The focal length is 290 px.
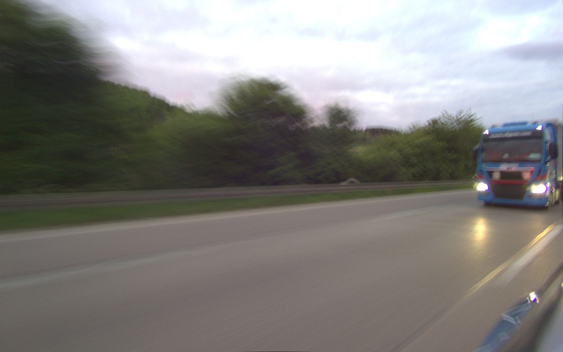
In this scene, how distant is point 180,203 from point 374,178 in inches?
760

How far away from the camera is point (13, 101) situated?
10.1 meters

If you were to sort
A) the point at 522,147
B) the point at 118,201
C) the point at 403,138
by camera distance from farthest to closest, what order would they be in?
1. the point at 403,138
2. the point at 522,147
3. the point at 118,201

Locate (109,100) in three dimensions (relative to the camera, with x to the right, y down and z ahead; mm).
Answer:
(-7398, -3036, 12804)

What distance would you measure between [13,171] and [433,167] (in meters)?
34.5

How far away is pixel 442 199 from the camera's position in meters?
16.3

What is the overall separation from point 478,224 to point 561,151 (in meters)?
9.24

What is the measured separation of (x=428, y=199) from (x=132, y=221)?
14.4m

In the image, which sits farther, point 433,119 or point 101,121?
point 433,119

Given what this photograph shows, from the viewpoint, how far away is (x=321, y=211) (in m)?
10.6

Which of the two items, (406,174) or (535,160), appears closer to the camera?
(535,160)

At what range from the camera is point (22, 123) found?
10314 mm

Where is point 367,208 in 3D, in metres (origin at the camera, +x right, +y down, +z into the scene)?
(3.59, 1.38, 11.61)

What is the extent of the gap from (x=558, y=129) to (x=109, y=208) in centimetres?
1875

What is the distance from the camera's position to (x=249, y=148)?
18434mm

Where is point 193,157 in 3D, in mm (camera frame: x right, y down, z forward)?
(-4332, -764, 15069)

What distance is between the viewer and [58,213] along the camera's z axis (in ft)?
25.6

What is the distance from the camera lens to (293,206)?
12.2 m

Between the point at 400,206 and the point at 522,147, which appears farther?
the point at 522,147

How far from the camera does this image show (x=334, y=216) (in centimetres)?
964

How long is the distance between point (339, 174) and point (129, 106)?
14763 mm

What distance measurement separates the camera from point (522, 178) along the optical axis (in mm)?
12357

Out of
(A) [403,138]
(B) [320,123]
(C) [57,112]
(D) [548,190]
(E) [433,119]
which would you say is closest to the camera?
(C) [57,112]
